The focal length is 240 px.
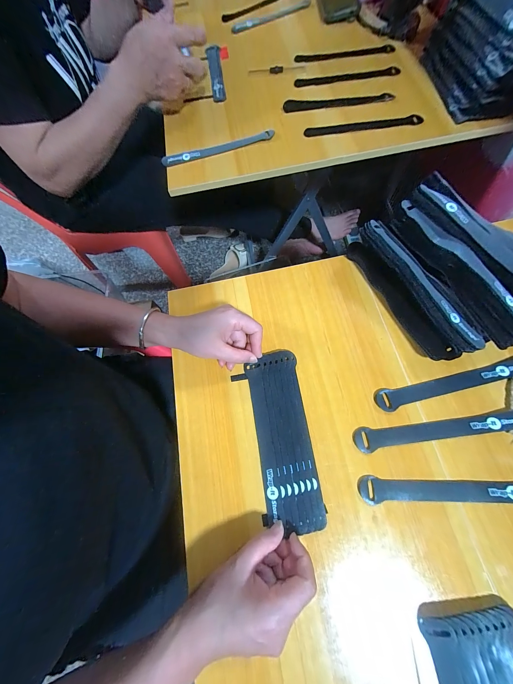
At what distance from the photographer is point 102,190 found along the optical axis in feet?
1.931

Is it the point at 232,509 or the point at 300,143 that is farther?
the point at 300,143

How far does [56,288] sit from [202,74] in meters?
0.480

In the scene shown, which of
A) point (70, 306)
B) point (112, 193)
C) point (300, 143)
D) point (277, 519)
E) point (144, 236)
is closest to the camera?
point (277, 519)

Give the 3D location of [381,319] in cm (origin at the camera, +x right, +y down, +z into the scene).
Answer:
(17.8, -3.2, 34.5)

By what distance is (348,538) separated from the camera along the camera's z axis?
10.20 inches

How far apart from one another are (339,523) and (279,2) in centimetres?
124.4

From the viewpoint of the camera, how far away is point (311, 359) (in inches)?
12.85

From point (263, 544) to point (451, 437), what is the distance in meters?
0.248

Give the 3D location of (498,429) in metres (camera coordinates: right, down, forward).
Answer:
(0.290, 0.105, 0.290)

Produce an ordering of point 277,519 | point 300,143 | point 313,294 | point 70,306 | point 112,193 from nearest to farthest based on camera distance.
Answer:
point 277,519 → point 70,306 → point 313,294 → point 300,143 → point 112,193

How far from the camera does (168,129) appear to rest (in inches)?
19.64

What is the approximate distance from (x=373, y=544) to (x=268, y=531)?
114 mm

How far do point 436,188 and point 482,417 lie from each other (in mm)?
287

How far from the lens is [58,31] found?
0.503 metres

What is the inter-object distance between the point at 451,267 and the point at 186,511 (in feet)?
1.388

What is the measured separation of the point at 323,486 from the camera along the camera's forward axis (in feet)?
0.904

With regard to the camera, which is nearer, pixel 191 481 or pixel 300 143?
pixel 191 481

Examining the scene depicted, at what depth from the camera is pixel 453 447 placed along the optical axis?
287 millimetres

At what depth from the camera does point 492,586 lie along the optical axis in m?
0.246

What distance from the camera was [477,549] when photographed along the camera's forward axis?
256 millimetres

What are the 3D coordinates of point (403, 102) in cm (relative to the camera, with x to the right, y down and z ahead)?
(29.4, -47.9, 48.4)

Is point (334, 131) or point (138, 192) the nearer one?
point (334, 131)
